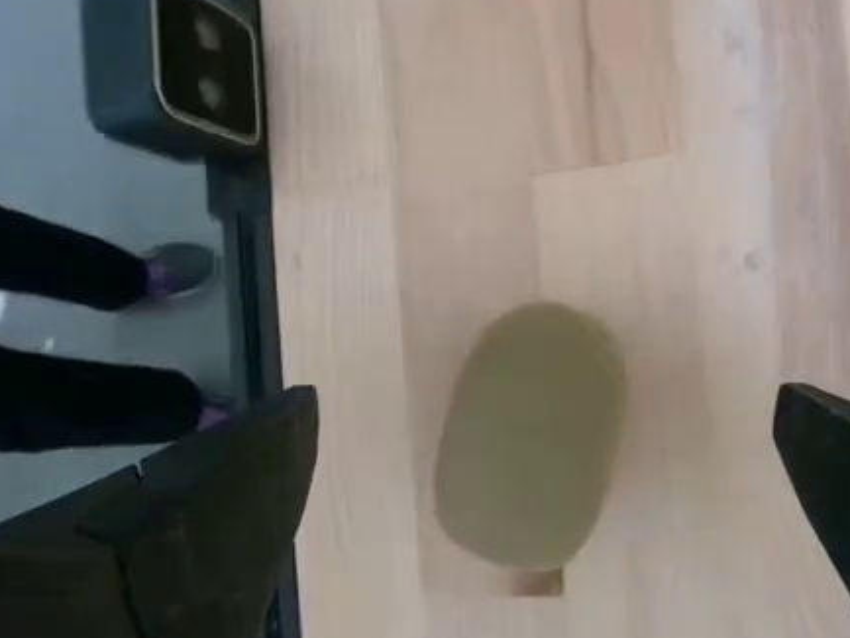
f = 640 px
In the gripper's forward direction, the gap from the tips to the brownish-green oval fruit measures 1.5 inches.
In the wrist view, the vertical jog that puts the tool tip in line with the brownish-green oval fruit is 1.2 inches down.
